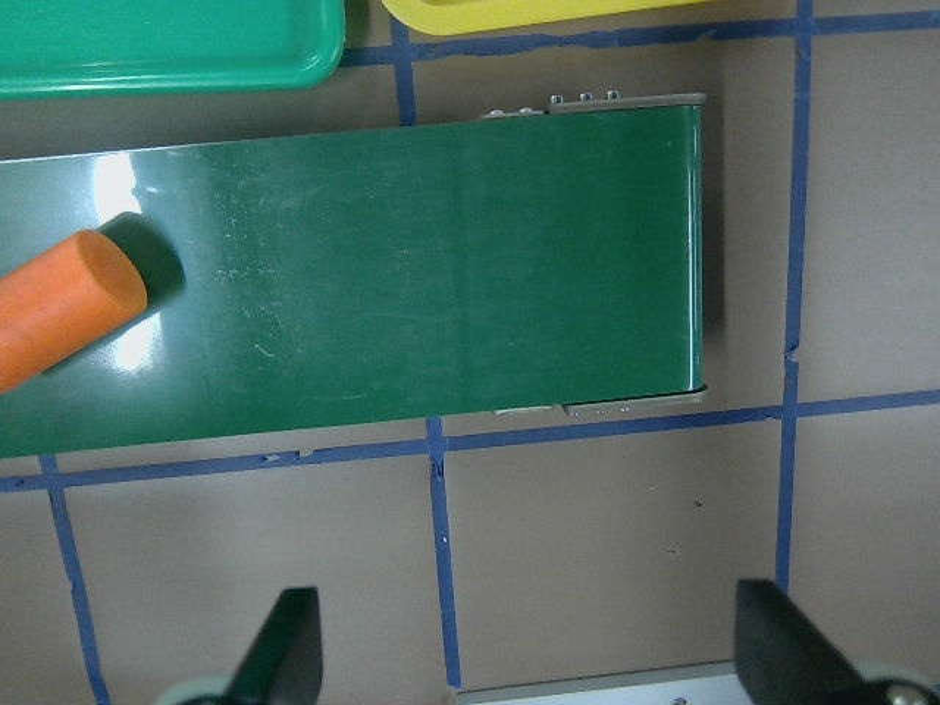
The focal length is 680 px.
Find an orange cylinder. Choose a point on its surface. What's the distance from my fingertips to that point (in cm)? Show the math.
Where the fingertips would meet: pixel (523, 598), depth ≈ 16.0 cm
Orange cylinder: pixel (80, 290), depth ≈ 32.3 cm
Ahead = object depth - fingertip depth = 32.3 - 16.0 = 16.3 cm
Right of the fingertips ≈ -19.8 cm
Down from the fingertips ≈ -8.7 cm
Distance = sqrt(ahead^2 + right^2 + down^2) = sqrt(16.3^2 + (-19.8)^2 + (-8.7)^2) = 27.1 cm
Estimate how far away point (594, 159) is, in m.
0.343
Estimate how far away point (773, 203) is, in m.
0.424
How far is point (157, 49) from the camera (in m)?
0.379
